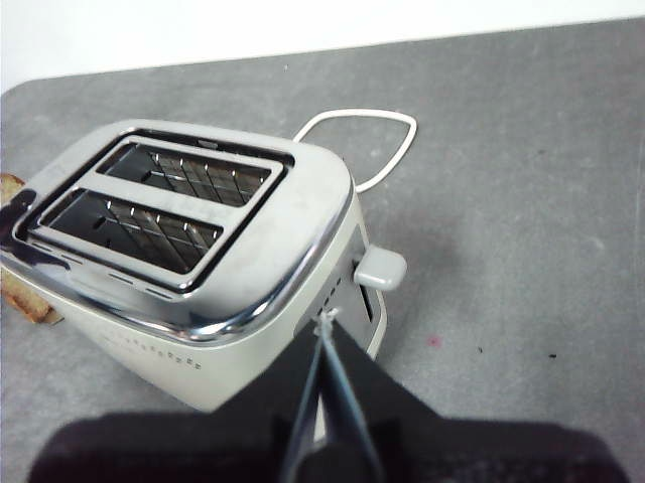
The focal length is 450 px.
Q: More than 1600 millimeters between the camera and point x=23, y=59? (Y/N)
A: N.
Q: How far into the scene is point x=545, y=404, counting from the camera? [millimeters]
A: 331 millimeters.
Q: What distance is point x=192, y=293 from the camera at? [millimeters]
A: 230 millimeters.
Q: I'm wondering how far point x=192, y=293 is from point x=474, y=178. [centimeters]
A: 35.4 centimeters.
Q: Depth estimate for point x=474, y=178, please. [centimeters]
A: 48.8 centimeters.
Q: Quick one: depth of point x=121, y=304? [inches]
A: 9.4 inches.
